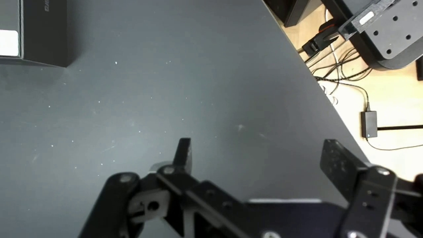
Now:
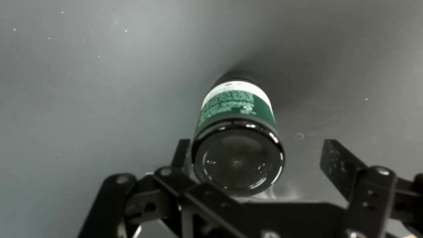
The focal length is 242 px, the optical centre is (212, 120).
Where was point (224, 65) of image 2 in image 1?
hidden
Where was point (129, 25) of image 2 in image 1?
hidden
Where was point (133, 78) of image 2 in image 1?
hidden
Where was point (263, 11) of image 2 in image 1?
[248, 174]
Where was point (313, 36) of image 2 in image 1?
[280, 193]
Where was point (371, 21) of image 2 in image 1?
[317, 187]
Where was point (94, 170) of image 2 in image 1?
out of view
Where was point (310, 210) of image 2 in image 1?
on the gripper
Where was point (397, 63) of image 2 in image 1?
hidden
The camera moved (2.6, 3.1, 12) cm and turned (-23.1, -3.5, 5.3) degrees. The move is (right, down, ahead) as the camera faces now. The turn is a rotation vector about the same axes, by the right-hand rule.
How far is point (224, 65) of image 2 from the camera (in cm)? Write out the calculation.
Match in image 1: hidden, so can't triangulate
Estimated depth: about 25.2 cm
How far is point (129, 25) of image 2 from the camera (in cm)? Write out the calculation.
Match in image 1: hidden, so can't triangulate
Estimated depth: about 24.0 cm
